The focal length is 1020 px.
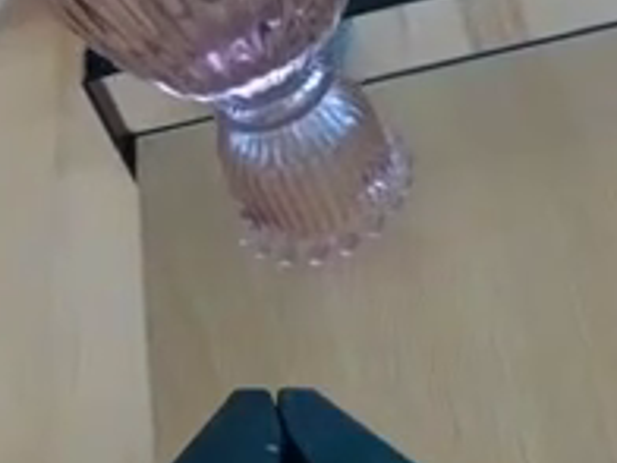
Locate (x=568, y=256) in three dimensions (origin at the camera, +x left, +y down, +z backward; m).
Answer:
(-0.052, 0.005, -0.217)

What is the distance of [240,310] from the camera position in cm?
22.3

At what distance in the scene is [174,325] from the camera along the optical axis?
0.733 feet

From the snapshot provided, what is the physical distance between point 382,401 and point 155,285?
0.059 metres

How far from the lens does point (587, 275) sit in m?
0.214

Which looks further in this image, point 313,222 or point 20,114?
point 20,114

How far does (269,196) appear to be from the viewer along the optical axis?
0.213 m

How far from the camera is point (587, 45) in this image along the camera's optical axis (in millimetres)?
247

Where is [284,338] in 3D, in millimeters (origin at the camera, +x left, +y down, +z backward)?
(6, 23, -217)

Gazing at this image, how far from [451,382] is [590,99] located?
76 millimetres

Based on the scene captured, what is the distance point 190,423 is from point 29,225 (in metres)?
0.249

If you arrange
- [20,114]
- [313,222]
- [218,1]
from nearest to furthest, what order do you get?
[218,1], [313,222], [20,114]

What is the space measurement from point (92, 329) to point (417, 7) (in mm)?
202

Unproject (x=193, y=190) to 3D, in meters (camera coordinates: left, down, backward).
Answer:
(0.028, -0.010, -0.243)

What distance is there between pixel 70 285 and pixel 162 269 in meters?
0.194

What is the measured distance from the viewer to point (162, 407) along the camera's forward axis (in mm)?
214

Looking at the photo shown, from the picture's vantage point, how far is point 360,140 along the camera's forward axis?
21.2cm

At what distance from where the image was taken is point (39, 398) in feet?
1.273

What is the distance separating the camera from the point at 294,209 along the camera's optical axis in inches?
8.50

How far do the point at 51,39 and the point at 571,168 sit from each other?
337 mm

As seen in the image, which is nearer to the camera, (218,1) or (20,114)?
(218,1)

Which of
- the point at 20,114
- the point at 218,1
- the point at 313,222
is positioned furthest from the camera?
the point at 20,114
